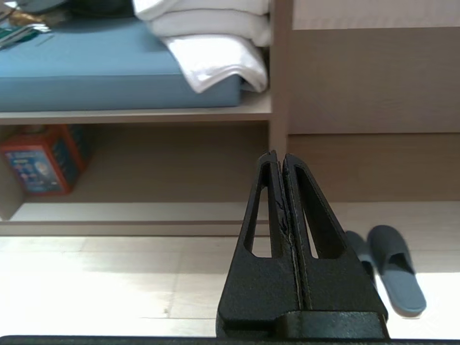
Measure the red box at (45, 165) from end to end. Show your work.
Real span: about 21.9 cm
Edges: (23, 130), (62, 193)
Apparent span = sqrt((62 - 23)^2 + (193 - 130)^2) = 74 px
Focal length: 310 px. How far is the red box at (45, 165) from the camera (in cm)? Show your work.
Depth = focal length * real span / apparent span = 310 * 21.9 / 74 = 91.7 cm
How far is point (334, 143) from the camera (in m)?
1.255
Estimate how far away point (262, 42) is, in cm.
72.1
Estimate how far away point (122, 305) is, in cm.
78.9
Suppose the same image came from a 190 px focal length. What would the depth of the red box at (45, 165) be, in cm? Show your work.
Depth = focal length * real span / apparent span = 190 * 21.9 / 74 = 56.2 cm
